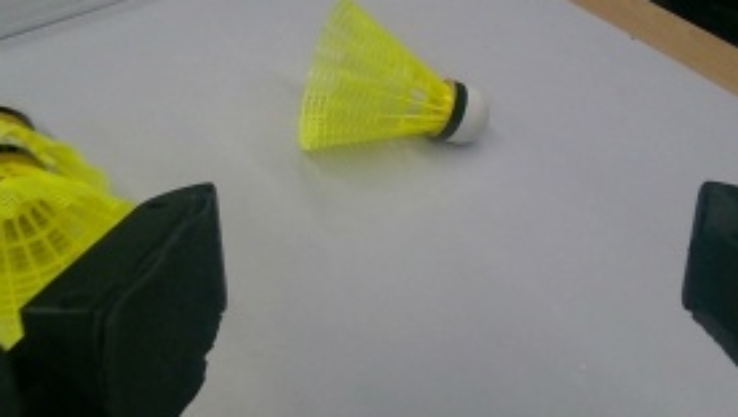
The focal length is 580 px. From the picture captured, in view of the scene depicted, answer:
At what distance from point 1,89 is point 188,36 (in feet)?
0.28

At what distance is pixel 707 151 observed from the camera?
0.925ft

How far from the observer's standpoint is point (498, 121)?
27.9cm

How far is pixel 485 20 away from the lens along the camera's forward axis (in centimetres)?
33.7

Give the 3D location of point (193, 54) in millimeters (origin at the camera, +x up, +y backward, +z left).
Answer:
(75, -285, 85)

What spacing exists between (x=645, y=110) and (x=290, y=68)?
0.614 feet

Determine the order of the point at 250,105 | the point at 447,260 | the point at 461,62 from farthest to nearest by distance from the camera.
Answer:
1. the point at 461,62
2. the point at 250,105
3. the point at 447,260

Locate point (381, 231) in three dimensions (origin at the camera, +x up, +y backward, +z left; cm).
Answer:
(-0.9, -22.9, -0.5)

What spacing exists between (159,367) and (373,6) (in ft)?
0.97

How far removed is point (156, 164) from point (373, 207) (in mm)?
89

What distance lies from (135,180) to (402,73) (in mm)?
113

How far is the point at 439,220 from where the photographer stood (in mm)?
235

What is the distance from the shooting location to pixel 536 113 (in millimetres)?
287

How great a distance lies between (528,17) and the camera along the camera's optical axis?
1.129 ft

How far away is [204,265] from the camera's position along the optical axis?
8.6cm

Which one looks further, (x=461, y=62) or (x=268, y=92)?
(x=461, y=62)

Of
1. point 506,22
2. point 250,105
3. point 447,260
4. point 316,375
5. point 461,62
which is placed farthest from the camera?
point 506,22

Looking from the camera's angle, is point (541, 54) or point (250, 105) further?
point (541, 54)

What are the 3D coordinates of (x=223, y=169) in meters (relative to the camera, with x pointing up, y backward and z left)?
(0.016, -0.240, 0.059)

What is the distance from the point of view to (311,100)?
0.27 metres

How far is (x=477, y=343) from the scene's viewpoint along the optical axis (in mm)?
201

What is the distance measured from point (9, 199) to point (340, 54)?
14.1cm

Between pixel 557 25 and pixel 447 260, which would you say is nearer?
pixel 447 260
